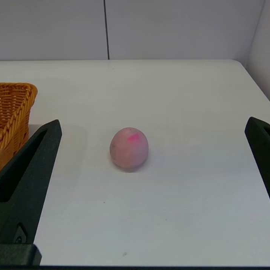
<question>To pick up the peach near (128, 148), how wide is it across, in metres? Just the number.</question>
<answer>0.057</answer>
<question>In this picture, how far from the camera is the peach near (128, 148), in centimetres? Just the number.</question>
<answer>32.6</answer>
